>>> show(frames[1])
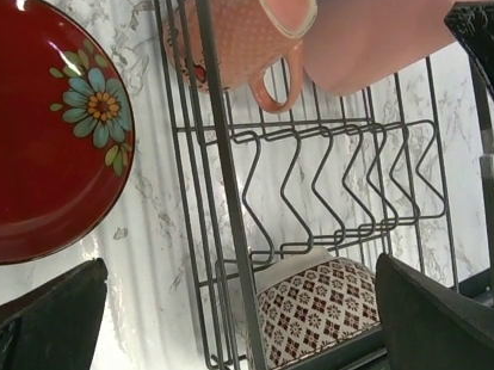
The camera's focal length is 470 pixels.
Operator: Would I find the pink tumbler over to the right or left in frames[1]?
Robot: Right
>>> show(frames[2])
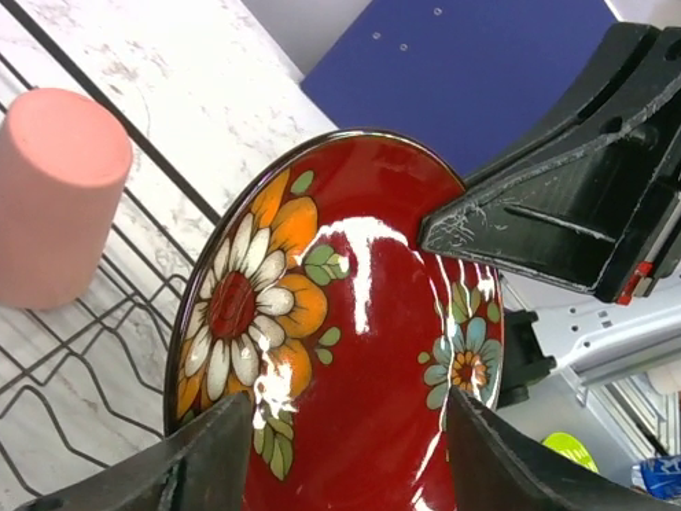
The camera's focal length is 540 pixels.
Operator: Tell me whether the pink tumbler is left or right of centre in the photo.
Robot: Left
